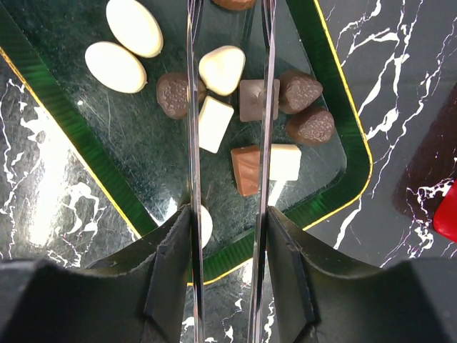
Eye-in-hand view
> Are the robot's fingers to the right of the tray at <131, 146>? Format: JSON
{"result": true}
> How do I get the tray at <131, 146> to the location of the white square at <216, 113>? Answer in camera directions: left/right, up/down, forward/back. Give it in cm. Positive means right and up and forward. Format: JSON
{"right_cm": 6, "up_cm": 2, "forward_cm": -1}
